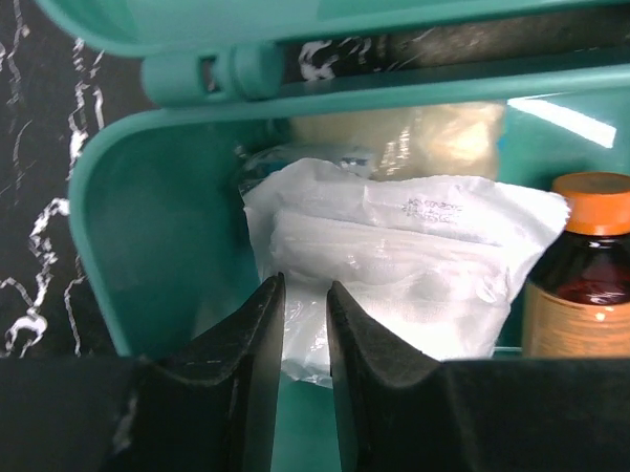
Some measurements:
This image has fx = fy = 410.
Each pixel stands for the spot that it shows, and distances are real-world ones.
Q: Checking: how far is point (456, 52) from point (503, 168)? No need to be exact.
A: 5 cm
Q: Need the closer of point (503, 168) and point (404, 148) to the camera.
A: Point (404, 148)
Q: Depth estimate for point (436, 221), please. No need to be exact.
A: 14 cm
